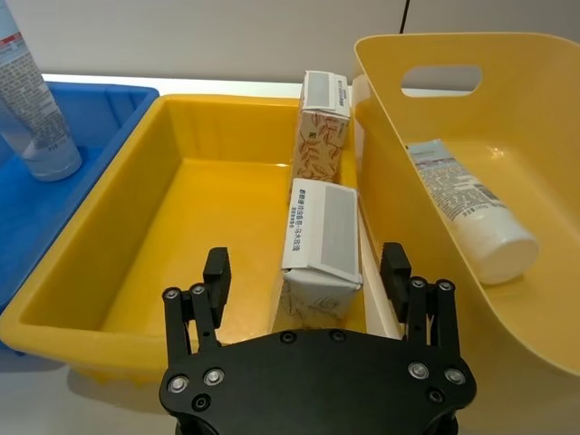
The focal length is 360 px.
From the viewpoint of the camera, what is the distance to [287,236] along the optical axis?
161 millimetres

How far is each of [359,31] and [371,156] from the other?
0.254 meters

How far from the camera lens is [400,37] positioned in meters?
0.296

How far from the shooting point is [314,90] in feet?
0.856

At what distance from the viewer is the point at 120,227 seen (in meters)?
0.253

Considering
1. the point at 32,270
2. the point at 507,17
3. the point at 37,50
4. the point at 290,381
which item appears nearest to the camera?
the point at 290,381

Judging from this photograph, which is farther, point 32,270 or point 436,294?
point 32,270

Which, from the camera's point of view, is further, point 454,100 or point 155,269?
point 454,100

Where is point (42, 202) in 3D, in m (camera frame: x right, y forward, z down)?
(-0.227, 0.321, -0.012)

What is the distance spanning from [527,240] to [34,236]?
0.382 m

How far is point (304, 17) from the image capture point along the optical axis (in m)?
0.427

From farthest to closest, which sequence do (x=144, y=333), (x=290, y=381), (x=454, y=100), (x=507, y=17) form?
1. (x=507, y=17)
2. (x=454, y=100)
3. (x=144, y=333)
4. (x=290, y=381)

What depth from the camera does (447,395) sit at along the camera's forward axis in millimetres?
98

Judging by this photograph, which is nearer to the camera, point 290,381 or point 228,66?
point 290,381

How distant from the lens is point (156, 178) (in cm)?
30.4

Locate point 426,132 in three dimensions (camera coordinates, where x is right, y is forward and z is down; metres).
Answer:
(0.141, 0.372, -0.087)

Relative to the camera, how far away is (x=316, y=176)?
0.941ft

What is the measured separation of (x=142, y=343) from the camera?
16.5 centimetres

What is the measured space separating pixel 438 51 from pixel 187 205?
258 millimetres

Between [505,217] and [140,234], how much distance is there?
27.6 centimetres

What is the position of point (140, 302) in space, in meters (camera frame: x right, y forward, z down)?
(-0.108, 0.251, 0.062)

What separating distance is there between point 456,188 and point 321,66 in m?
0.270

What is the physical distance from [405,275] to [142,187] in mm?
214
